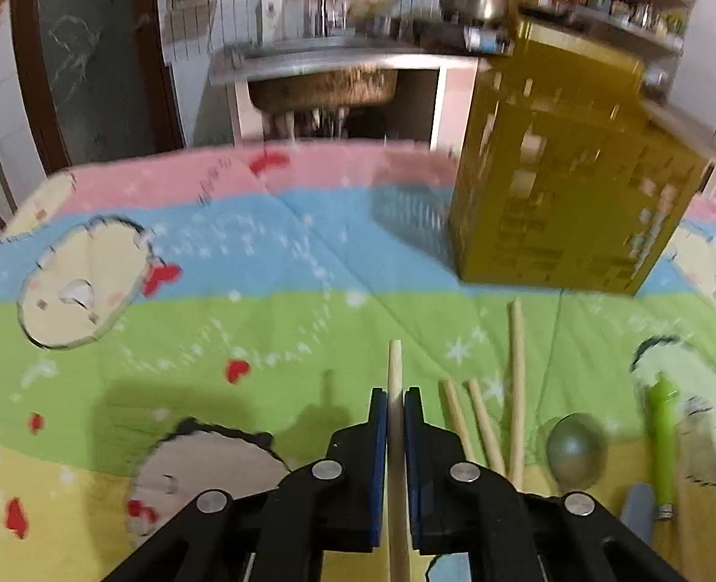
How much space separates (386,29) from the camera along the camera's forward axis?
3.708 feet

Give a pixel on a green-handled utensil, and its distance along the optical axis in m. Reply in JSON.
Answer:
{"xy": [661, 437], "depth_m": 0.139}

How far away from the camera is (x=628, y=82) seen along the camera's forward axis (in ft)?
0.596

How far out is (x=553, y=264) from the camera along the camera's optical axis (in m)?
0.220

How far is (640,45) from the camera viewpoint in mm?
1208

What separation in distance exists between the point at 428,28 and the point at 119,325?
132.4 cm

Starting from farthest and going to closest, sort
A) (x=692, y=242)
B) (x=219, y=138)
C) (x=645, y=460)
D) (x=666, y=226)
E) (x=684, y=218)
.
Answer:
(x=219, y=138), (x=684, y=218), (x=692, y=242), (x=666, y=226), (x=645, y=460)

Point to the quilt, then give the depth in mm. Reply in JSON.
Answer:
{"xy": [214, 318], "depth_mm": 214}

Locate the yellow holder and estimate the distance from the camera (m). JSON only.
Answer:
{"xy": [567, 180], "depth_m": 0.176}

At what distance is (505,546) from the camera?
0.046m

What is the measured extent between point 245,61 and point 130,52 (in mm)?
627

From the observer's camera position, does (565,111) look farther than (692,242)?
No

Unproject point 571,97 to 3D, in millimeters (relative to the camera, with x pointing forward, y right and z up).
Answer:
(201, 145, 139)

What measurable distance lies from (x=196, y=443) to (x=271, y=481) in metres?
0.044

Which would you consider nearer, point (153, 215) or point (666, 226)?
point (666, 226)

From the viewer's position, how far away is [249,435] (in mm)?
167

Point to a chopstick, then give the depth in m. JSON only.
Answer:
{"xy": [395, 371], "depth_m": 0.127}

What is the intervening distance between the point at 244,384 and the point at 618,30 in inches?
92.43

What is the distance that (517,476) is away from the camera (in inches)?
5.75

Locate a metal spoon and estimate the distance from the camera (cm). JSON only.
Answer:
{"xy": [577, 449], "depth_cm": 14.5}

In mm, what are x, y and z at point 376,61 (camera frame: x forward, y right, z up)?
(818, 34, 592)

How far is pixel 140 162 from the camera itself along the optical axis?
0.365m
